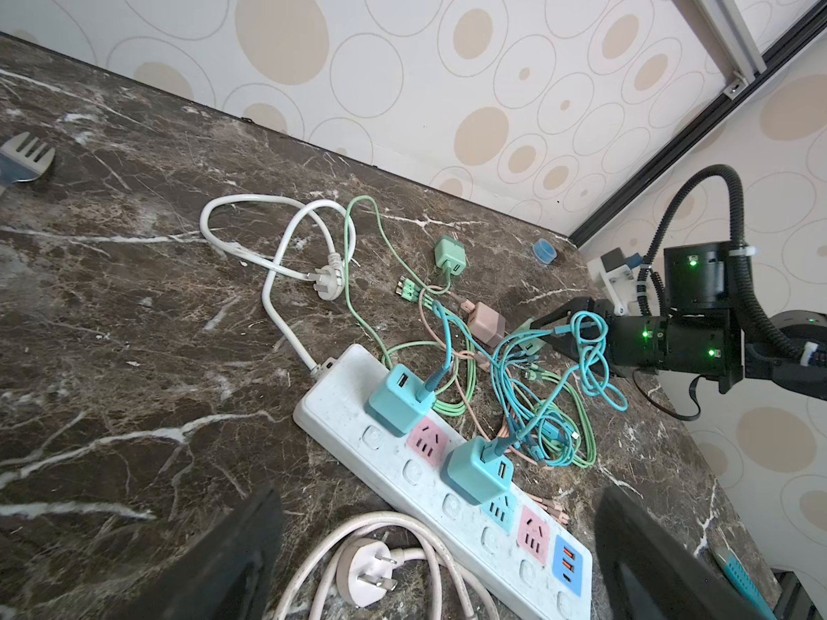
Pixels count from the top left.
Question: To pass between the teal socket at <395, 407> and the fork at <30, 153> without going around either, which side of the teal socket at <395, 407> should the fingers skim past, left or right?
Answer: Left

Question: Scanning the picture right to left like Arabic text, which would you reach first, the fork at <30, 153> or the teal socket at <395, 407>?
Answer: The teal socket

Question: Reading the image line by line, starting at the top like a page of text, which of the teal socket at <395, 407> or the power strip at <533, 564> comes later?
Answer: The power strip

